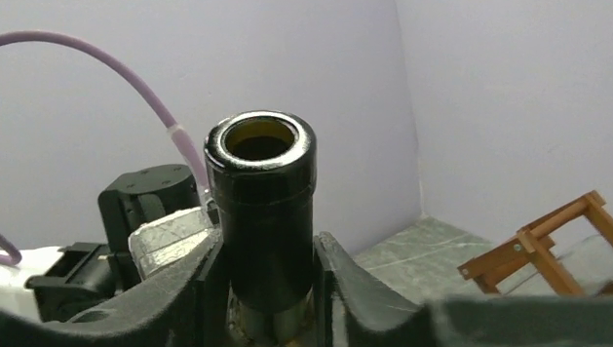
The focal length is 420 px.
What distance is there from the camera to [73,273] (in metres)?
0.326

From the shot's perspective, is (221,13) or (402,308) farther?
(221,13)

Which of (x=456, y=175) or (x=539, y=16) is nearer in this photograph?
(x=539, y=16)

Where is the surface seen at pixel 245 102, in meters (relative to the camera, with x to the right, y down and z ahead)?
(-0.110, -0.125, 0.755)

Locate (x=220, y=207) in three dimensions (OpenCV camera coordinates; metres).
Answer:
(-0.022, 0.009, 0.106)

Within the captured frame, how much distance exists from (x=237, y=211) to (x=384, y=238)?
904mm

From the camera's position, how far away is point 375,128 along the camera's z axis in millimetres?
911

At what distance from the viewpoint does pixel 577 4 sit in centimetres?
58.4

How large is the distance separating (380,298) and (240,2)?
2.354 feet

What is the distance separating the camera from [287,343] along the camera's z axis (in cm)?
13.2

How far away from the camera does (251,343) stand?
0.435 feet

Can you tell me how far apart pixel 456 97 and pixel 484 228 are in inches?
10.68

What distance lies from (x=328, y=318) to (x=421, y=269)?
2.522ft

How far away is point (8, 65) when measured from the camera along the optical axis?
22.62 inches

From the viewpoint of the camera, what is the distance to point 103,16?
2.039 ft

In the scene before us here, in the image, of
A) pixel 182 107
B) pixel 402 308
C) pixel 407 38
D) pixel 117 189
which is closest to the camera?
pixel 402 308

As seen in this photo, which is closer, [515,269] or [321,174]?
[515,269]

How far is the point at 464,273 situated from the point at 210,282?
1.644 feet

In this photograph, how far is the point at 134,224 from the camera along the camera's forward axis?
0.978ft

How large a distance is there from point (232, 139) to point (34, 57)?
628mm

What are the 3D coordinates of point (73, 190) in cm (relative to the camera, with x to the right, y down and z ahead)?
(-36.4, 2.7, 64.3)

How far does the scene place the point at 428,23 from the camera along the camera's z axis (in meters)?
0.825

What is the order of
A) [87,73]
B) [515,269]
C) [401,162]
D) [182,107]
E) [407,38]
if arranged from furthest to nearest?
[401,162], [407,38], [182,107], [87,73], [515,269]
